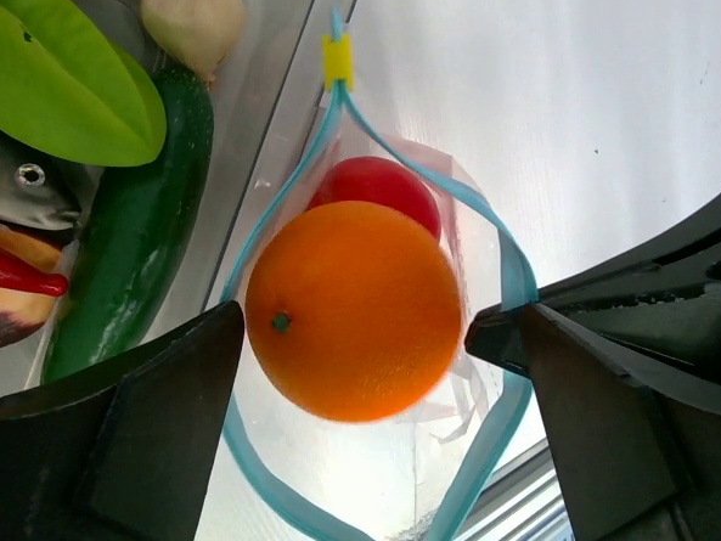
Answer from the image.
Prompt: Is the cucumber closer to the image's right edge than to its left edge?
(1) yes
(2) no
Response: 2

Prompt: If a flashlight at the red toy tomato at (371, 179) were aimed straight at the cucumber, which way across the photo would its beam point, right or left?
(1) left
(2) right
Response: 1

